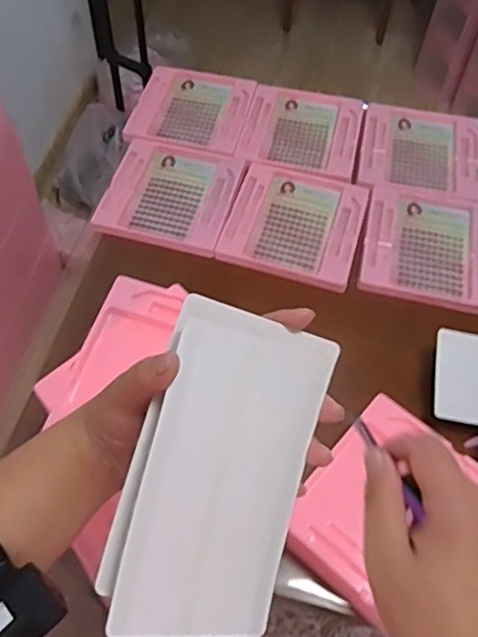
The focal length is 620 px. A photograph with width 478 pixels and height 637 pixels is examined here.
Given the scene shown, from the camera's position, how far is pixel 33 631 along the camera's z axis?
35.5 centimetres

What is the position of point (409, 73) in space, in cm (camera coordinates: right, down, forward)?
(69.3, -99.5, 250.6)

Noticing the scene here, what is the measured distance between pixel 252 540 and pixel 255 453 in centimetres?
5.3

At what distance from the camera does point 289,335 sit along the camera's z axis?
38.9cm

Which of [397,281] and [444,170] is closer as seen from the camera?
[397,281]

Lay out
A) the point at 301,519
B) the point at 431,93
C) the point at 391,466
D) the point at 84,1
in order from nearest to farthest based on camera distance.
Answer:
the point at 391,466, the point at 301,519, the point at 84,1, the point at 431,93

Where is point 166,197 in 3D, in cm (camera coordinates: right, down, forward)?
(-11.3, -18.9, 96.6)

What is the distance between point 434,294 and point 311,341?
51.9cm

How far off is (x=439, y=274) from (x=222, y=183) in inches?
13.63

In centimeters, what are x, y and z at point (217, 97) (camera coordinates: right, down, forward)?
(-3.8, -39.2, 108.6)

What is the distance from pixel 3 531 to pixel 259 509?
15.5 centimetres

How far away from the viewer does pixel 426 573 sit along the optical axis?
32.3 centimetres

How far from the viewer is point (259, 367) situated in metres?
0.38

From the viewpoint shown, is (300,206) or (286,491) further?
(300,206)

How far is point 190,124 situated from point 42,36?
126.4cm

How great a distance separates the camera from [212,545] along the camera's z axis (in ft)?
1.24

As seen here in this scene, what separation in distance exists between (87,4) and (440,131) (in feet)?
4.99

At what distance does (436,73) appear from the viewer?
232.5 cm

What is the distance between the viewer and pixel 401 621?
1.061 ft

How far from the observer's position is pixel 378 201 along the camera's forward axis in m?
0.95

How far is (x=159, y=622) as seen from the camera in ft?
1.17

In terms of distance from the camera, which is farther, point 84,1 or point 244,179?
point 84,1

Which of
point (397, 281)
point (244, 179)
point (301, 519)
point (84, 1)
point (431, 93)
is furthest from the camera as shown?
point (431, 93)
